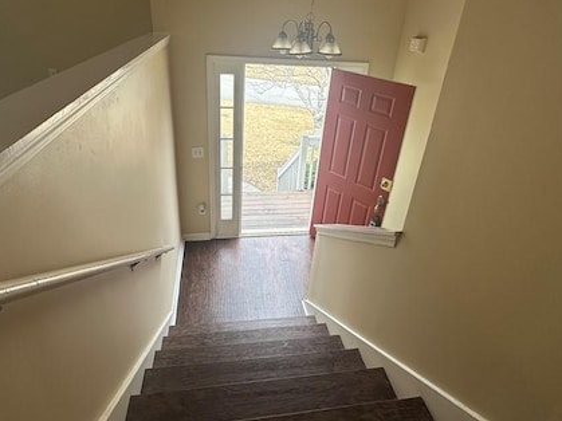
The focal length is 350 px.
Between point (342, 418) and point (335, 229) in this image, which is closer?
point (342, 418)

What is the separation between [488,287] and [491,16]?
905 mm

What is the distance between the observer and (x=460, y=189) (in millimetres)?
1320

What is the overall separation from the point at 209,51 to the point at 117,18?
100 centimetres

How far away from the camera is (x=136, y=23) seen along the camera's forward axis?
317 cm

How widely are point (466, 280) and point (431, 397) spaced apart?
0.57 m

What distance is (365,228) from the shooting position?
7.03 feet

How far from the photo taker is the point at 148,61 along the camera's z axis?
202cm

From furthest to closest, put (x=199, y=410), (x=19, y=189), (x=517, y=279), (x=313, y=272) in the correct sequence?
(x=313, y=272) → (x=199, y=410) → (x=517, y=279) → (x=19, y=189)

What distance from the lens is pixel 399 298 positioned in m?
1.81

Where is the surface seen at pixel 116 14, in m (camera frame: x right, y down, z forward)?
(-1.54, -1.84, 3.11)

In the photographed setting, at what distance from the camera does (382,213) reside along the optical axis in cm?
330

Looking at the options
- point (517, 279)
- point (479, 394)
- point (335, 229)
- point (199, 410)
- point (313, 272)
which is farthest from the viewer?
point (313, 272)

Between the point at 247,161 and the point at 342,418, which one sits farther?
the point at 247,161

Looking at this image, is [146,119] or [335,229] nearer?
[146,119]

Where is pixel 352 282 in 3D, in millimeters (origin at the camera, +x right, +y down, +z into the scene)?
(481, 475, 2432)

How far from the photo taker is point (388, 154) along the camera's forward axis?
3099 millimetres

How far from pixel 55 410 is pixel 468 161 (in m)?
1.49

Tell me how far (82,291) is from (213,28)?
250 centimetres

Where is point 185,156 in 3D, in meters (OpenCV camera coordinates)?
(-0.97, -0.57, 3.50)

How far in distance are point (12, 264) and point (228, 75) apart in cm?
278

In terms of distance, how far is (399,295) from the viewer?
1.81 meters

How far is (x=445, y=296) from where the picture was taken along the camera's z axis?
1415 millimetres
